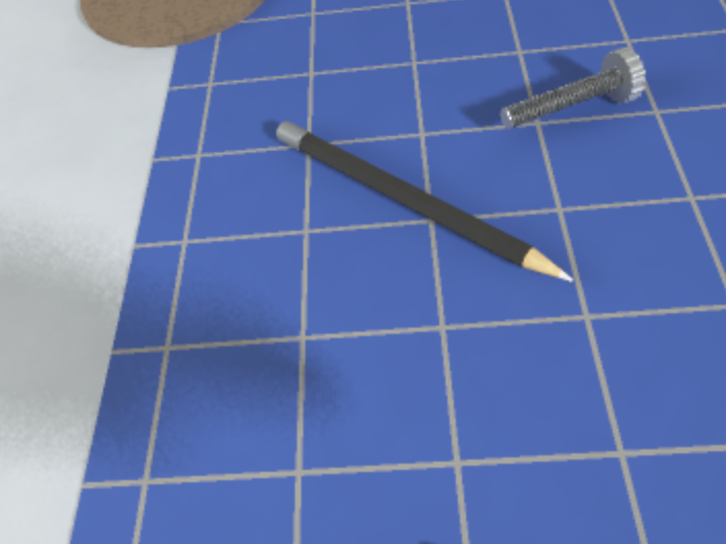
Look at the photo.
Input: Range to the bolt @ (x=613, y=81)?
Output: The bolt @ (x=613, y=81) appears at a camera distance of 247 mm.
Input: What's farther from the viewpoint: pixel (x=137, y=217) or pixel (x=524, y=318)?
Output: In terms of distance to the camera, between pixel (x=137, y=217) and pixel (x=524, y=318) the larger belongs to pixel (x=137, y=217).
Input: Give me the range from the camera to pixel (x=83, y=277).
Output: The depth of pixel (x=83, y=277) is 234 mm.
Input: Which sits closer to the camera, pixel (x=207, y=425) or the pencil @ (x=419, y=200), in this frame?
Output: For pixel (x=207, y=425) versus the pencil @ (x=419, y=200), closer to the camera is pixel (x=207, y=425).
Input: From the viewpoint of this shot, is pixel (x=537, y=87) under 170 mm away? Return a boolean.
Output: false
